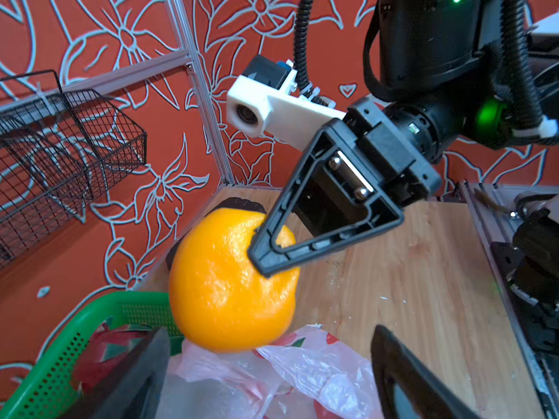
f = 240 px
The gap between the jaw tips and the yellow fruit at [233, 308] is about 25 millimeters.
